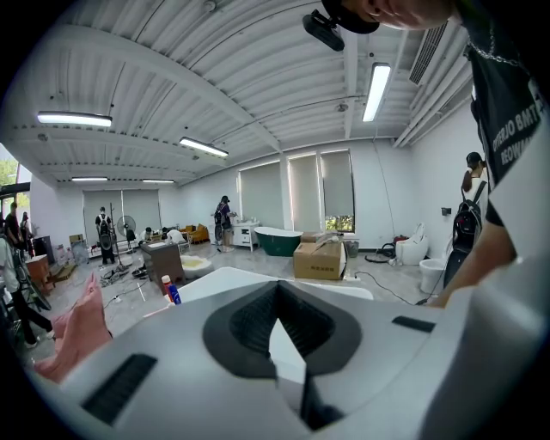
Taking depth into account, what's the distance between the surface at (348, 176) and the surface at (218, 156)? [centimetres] Approx. 383.2 centimetres
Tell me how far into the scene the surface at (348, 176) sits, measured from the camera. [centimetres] Approx. 296.4 centimetres
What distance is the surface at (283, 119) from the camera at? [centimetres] Approx. 220.8 centimetres
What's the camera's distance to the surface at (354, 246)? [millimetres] Approx. 2620 millimetres
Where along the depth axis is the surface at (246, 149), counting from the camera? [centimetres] Approx. 343.5 centimetres
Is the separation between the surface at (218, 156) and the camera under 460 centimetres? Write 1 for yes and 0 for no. 1
